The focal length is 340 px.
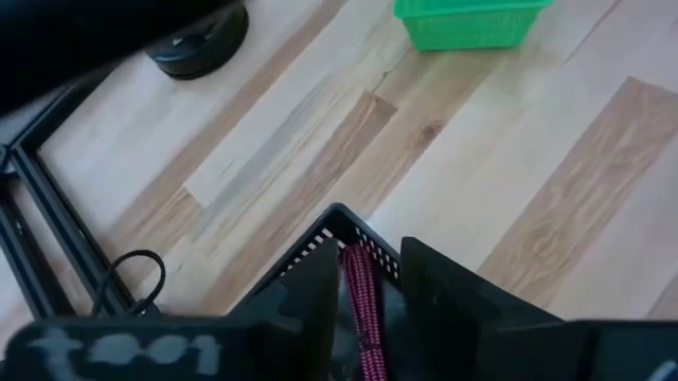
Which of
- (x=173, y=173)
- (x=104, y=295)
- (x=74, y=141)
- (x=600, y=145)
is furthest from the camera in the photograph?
(x=74, y=141)

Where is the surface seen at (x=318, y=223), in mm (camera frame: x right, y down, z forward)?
(-16, 20, 232)

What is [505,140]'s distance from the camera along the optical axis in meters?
0.271

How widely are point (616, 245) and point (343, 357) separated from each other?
0.202 m

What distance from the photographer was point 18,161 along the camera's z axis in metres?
0.413

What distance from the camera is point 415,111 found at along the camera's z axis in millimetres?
302

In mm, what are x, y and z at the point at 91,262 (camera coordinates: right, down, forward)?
(-242, 67, 328)

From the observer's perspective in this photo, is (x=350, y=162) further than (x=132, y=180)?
No

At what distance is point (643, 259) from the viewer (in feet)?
0.722

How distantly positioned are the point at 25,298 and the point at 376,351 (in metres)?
0.343

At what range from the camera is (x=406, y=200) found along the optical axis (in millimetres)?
278

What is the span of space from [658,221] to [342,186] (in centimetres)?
22.3

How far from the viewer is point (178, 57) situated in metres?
0.376

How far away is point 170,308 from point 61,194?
0.708 feet

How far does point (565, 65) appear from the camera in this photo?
278 millimetres

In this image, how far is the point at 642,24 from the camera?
0.271m

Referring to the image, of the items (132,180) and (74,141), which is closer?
(132,180)
